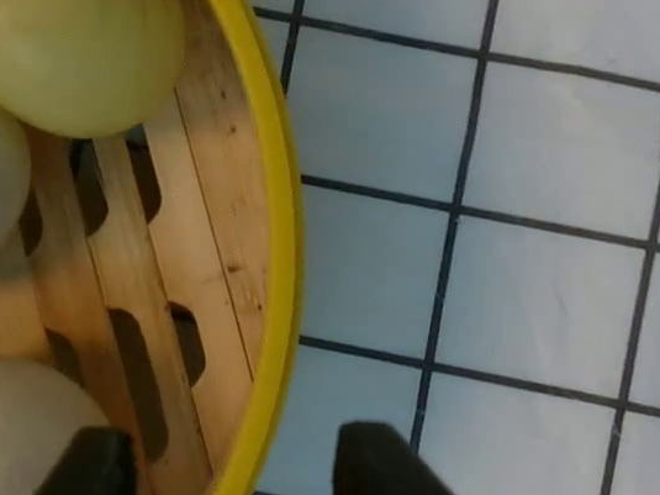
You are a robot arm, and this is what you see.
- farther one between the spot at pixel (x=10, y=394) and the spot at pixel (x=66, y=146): the spot at pixel (x=66, y=146)
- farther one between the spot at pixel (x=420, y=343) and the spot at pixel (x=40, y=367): the spot at pixel (x=420, y=343)
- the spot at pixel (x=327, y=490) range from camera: 28.0 cm
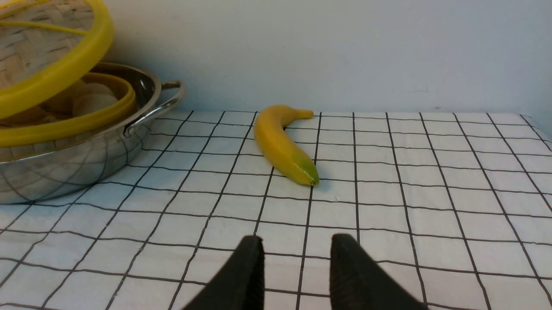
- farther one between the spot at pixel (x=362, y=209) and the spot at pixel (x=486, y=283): the spot at pixel (x=362, y=209)
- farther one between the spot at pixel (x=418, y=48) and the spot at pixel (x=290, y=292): the spot at pixel (x=418, y=48)
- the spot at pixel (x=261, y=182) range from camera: 44.3 cm
